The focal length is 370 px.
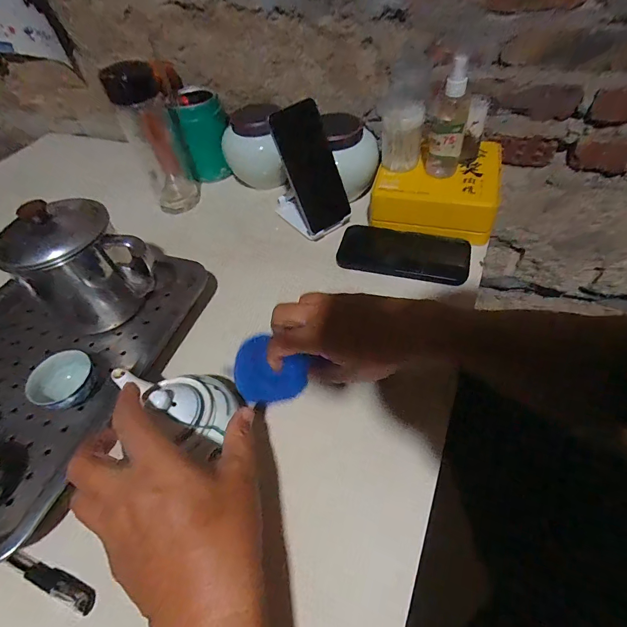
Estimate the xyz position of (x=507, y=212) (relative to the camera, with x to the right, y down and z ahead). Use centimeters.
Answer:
(32.7, -17.0, 63.0)

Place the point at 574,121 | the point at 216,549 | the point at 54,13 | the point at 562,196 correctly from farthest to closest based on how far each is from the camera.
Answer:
the point at 54,13 → the point at 562,196 → the point at 574,121 → the point at 216,549

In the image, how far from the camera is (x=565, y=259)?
673mm

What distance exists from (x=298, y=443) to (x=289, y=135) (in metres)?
0.365

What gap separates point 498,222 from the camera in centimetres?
64.5

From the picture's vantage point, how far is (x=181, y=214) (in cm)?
63.2

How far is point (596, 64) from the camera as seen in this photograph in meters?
0.481

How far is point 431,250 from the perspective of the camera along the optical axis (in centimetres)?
54.0

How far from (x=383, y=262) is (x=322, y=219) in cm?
12.1

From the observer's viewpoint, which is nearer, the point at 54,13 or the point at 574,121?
the point at 574,121

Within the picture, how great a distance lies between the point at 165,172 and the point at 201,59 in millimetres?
204

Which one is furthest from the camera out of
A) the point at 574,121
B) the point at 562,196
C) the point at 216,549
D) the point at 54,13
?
the point at 54,13

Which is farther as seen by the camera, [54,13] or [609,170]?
[54,13]

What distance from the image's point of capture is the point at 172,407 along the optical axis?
11.99 inches

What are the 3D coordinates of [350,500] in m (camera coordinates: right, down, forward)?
(0.034, 0.171, 0.342)

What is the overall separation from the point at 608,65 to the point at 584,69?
0.085ft

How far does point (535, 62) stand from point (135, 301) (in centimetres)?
59.7

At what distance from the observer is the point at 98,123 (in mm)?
829

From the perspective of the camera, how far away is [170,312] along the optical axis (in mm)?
458

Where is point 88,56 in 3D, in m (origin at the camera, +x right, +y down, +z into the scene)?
(-0.420, -0.479, 0.699)

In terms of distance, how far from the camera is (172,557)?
0.678 ft

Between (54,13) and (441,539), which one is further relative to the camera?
(54,13)

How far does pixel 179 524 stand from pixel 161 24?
743 millimetres
